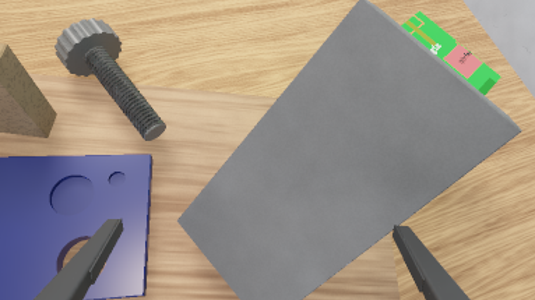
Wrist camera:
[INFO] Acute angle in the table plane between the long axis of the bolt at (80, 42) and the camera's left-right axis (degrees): 49°
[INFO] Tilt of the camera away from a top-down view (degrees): 25°
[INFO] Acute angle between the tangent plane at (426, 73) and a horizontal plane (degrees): 52°
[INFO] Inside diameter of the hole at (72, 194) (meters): 0.02 m
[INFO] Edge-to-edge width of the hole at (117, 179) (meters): 0.01 m
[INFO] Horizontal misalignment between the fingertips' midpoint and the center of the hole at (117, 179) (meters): 0.08 m
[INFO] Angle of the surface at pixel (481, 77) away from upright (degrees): 90°
